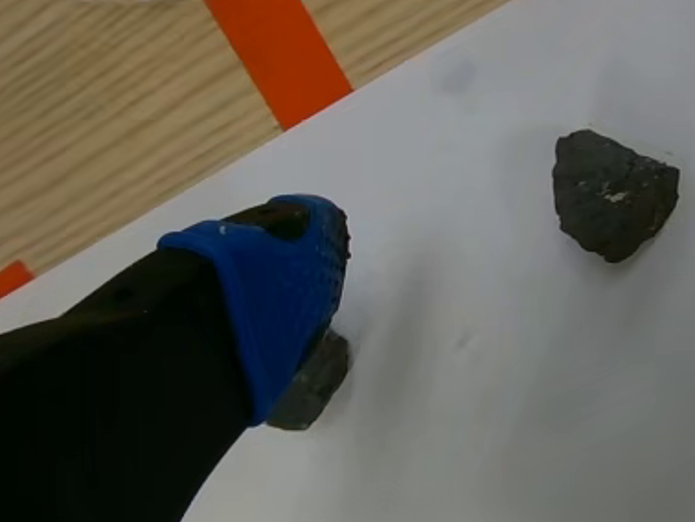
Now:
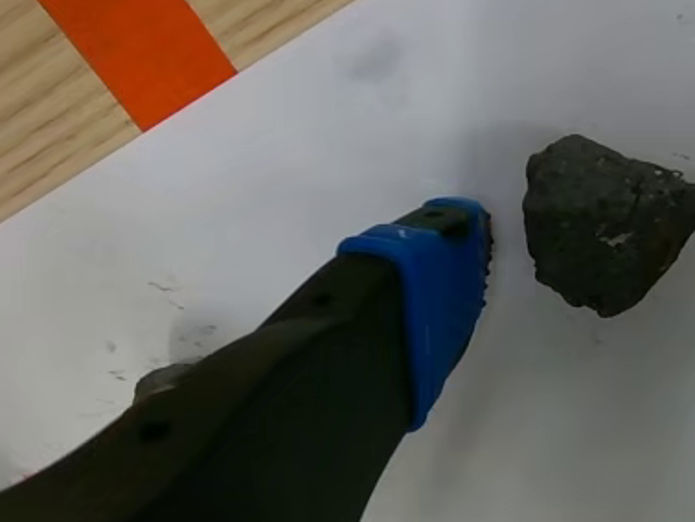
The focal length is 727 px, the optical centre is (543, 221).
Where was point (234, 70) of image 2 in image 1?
[351, 89]
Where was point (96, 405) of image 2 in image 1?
hidden
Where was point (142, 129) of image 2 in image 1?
[283, 130]
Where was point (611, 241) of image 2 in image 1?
[612, 198]
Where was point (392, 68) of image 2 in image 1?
[461, 90]
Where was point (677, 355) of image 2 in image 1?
[664, 314]
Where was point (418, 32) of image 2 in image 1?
[480, 65]
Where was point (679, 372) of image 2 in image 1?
[666, 328]
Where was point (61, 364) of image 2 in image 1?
hidden
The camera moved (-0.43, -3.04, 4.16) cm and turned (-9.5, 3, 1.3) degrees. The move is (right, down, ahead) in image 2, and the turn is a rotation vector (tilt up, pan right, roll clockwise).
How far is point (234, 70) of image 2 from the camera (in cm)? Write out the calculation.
Same point in image 1: (351, 89)
Lens distortion: small
Corrected for the turn = (351, 89) rotated by (9.5, -3, -1.3) degrees = (295, -39)
Parallax in y = -39 - 70 = -109 px
Pixels from centre = -39 - 221 = -260 px
Depth = (focal length * move down - pixels from centre * move ahead) / parallax = (727 * (-3.04) - (-260) * 4.16) / (-109) = (-2210.08 - (-1081.6)) / (-109) = -1128.48 / (-109) = 10.4 cm
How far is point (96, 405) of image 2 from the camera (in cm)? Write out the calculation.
Same point in image 1: hidden, so can't triangulate
Estimated depth: about 13.7 cm
